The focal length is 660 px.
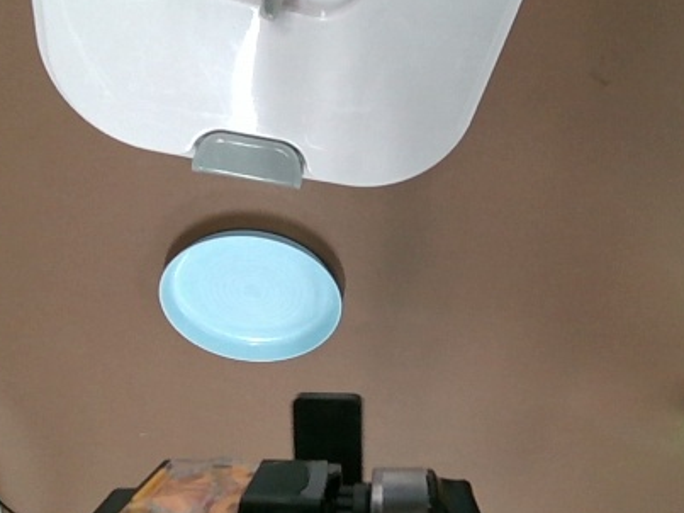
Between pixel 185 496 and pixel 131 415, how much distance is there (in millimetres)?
801

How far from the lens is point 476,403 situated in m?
0.842

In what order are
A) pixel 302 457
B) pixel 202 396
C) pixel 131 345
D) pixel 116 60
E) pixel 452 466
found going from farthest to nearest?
pixel 452 466 > pixel 202 396 > pixel 131 345 > pixel 116 60 > pixel 302 457

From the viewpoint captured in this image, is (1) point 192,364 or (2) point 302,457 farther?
(1) point 192,364

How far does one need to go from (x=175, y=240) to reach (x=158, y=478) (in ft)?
1.729

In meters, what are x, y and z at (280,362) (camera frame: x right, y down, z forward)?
(-0.074, 0.128, 0.788)

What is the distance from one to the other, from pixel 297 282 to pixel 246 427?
0.307 meters

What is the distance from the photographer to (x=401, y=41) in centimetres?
34.3

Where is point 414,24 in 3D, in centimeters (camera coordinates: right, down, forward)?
(3.7, -11.8, 33.7)

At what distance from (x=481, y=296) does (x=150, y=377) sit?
1.373 feet

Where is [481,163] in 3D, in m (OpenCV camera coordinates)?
(0.122, -0.081, 0.582)

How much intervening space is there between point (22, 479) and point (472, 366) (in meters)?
0.733

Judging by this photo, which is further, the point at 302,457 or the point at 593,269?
the point at 593,269

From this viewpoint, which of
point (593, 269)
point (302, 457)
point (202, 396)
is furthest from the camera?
point (202, 396)

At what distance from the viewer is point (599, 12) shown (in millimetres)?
486

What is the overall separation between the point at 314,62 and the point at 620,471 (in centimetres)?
85.3

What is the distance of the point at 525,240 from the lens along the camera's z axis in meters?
0.645

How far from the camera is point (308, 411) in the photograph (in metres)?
0.227

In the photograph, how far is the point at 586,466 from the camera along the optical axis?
95.5 centimetres

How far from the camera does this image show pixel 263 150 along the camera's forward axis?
1.268 feet

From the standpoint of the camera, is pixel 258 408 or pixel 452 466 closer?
pixel 258 408

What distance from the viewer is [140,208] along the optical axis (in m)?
0.622

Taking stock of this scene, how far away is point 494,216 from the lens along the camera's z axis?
2.043ft
